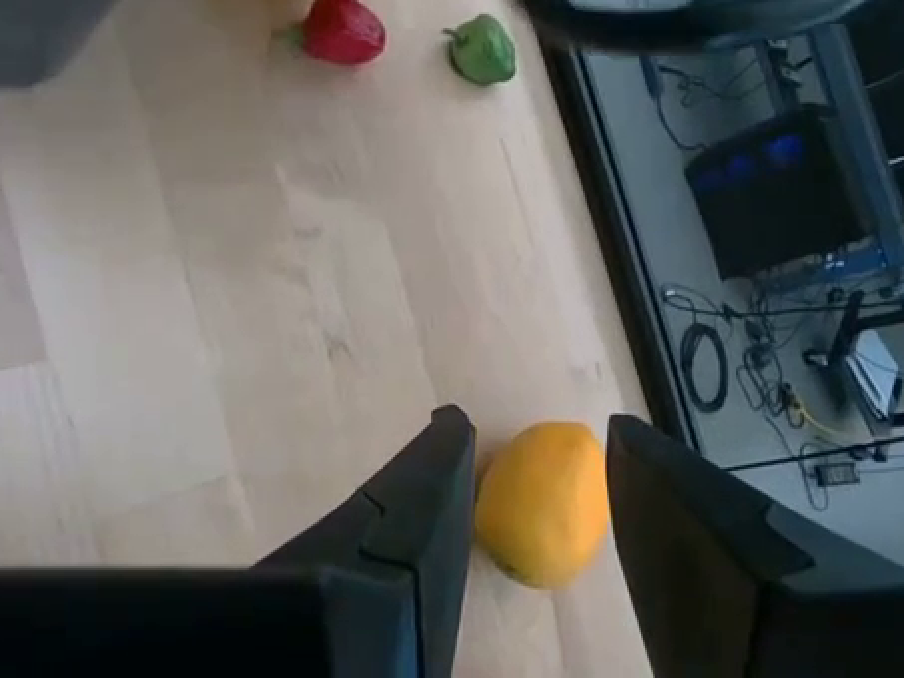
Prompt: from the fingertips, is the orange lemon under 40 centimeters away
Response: yes

